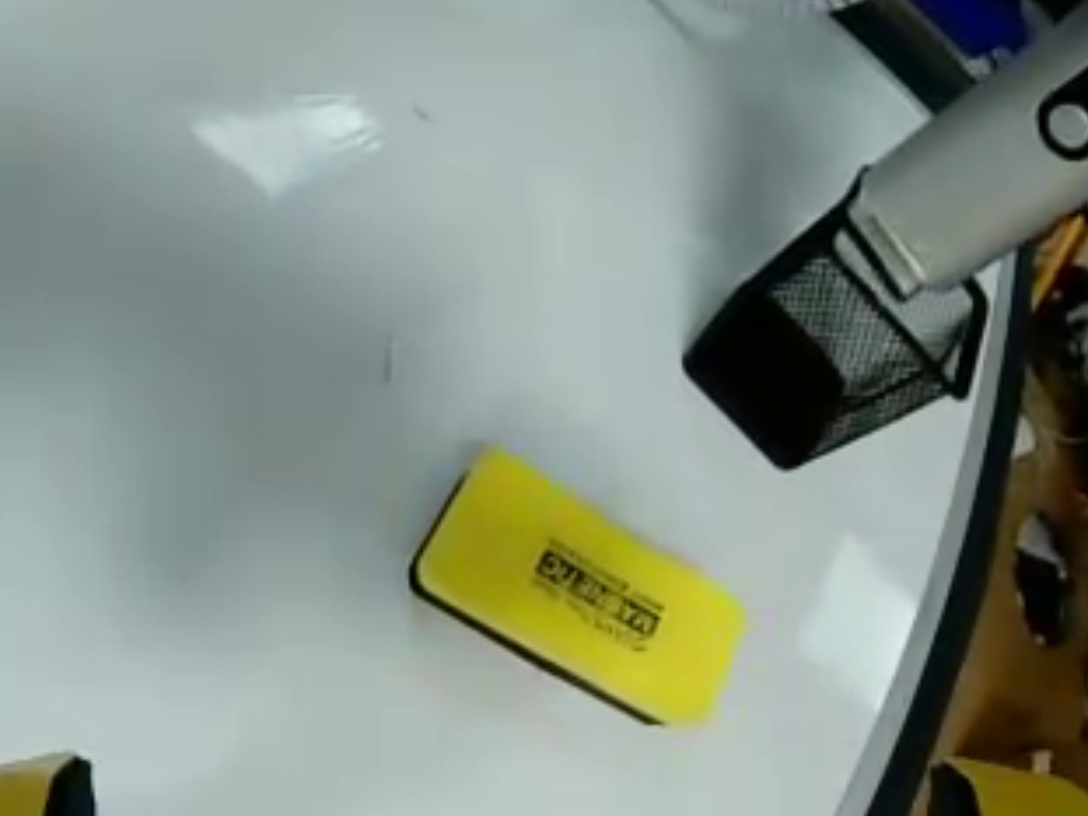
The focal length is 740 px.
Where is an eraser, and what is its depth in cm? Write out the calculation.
Location: (578, 586)
Opposite edges: (543, 668), (627, 530)
Size in the image = √((627 − 543)² + (668 − 530)²) = 162 px
Physical size ≈ 5.1 cm
Distance from the camera = focal length × physical size ÷ size in the image = 740 × 5.1 ÷ 162 = 23.3 cm
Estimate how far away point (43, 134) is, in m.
0.237
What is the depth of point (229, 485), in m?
0.225
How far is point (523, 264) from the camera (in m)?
0.297
